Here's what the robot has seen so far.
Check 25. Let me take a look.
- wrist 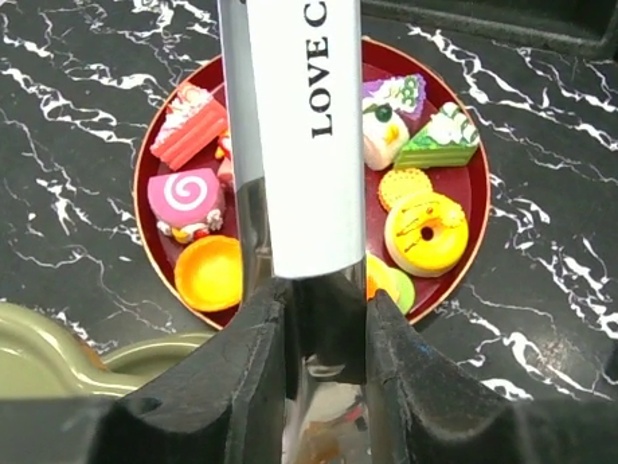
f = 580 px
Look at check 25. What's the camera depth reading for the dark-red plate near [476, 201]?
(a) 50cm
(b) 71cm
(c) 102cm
(a) 50cm

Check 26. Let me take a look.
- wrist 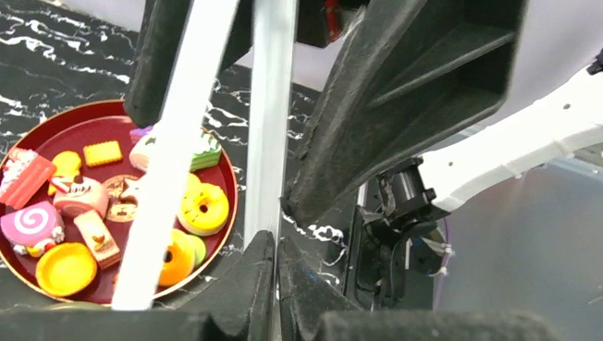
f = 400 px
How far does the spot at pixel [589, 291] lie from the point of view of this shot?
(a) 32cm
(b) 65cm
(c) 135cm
(b) 65cm

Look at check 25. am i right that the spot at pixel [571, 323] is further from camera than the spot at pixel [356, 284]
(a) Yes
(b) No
(a) Yes

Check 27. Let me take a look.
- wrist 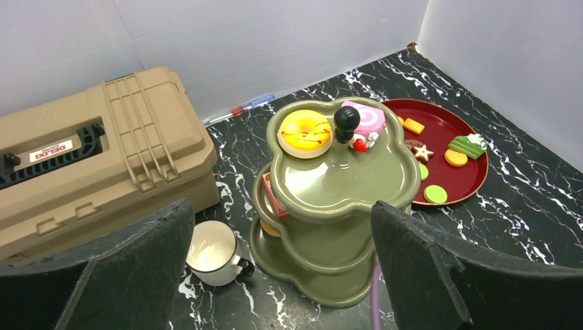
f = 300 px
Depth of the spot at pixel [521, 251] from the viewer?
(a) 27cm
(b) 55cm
(b) 55cm

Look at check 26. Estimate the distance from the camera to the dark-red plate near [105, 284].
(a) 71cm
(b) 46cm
(b) 46cm

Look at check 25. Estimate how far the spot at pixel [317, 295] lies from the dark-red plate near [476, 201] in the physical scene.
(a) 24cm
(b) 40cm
(b) 40cm

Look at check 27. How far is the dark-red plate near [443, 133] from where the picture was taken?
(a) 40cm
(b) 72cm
(b) 72cm

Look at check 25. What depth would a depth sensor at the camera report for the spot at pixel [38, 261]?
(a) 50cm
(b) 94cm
(a) 50cm

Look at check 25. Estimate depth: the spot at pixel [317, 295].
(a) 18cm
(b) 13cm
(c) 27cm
(b) 13cm

